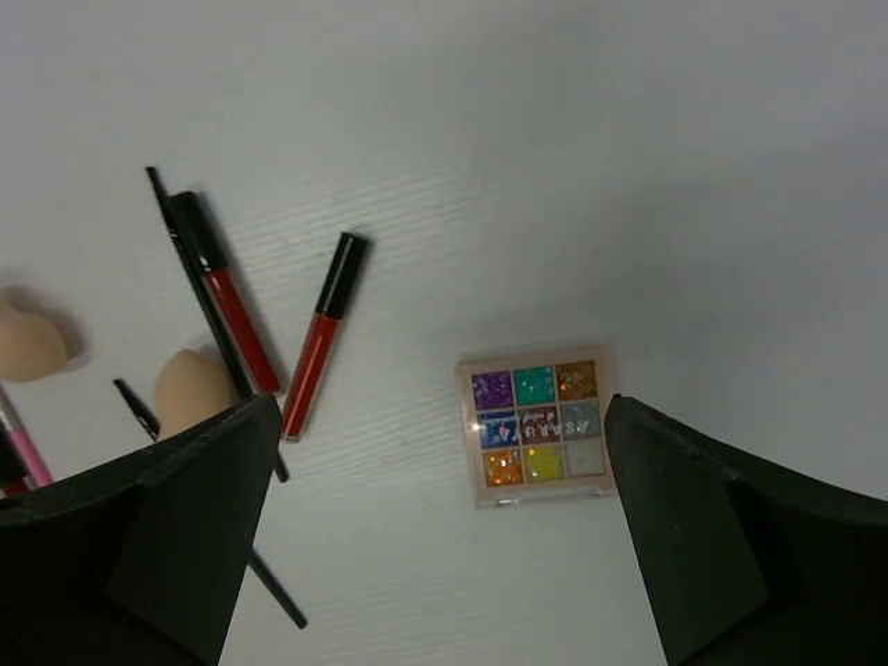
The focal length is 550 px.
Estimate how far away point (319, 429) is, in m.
0.266
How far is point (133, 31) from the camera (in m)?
0.242
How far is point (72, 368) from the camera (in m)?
0.273
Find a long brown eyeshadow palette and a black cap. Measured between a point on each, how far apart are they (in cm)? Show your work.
Long brown eyeshadow palette: pixel (534, 408), depth ≈ 25.0 cm
Black cap: pixel (350, 255), depth ≈ 24.0 cm
Difference across the image ≈ 10.7 cm
Depth difference = 25.0 - 24.0 = 1.0 cm
Straight-line distance = sqrt(difference across the image^2 + depth difference^2) = sqrt(10.7^2 + 1.0^2) = 10.7 cm
